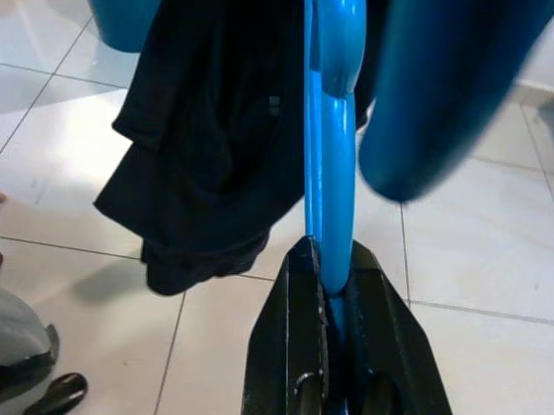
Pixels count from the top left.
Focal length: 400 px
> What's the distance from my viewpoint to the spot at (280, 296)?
78 millimetres
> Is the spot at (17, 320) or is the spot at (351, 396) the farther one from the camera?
The spot at (17, 320)
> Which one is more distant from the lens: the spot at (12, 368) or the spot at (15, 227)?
The spot at (15, 227)
